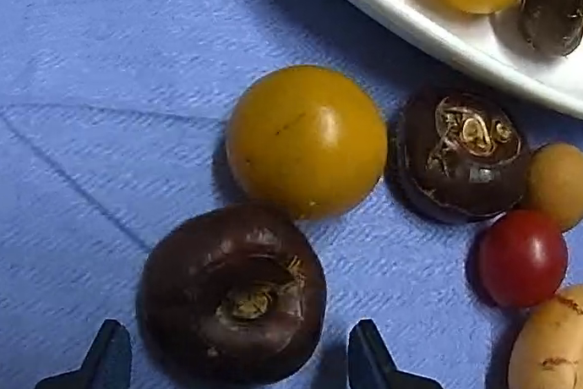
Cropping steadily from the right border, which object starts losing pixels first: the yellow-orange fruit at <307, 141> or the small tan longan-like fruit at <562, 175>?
the small tan longan-like fruit
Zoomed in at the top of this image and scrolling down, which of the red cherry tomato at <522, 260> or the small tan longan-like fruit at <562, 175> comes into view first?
the small tan longan-like fruit
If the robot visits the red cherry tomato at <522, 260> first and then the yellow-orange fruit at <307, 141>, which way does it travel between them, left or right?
left
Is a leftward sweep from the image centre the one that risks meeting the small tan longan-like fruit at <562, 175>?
no
